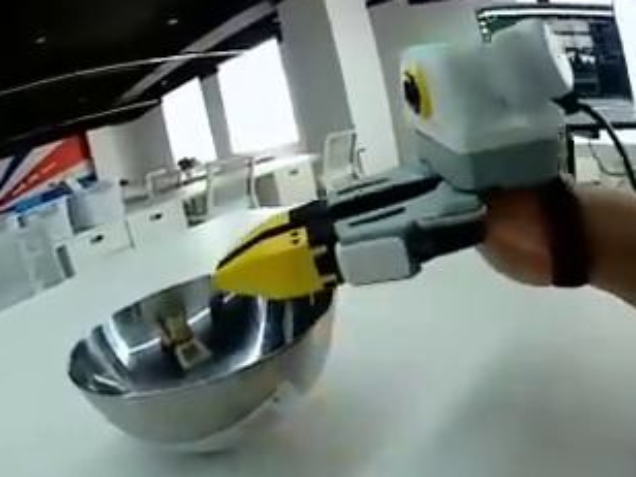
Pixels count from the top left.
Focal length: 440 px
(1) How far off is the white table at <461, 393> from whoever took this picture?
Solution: Approx. 29.3 cm.
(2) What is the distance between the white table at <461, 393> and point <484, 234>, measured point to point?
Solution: Approx. 16.0 cm.
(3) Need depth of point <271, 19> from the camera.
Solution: Approx. 491.5 cm.
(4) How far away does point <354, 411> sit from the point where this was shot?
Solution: Approx. 30.1 cm.
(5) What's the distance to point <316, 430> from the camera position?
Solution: Approx. 28.7 cm.
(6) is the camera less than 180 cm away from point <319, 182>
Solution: No.
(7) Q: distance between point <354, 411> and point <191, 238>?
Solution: Approx. 93.6 cm.
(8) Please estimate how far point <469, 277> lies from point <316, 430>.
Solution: Approx. 29.5 cm.
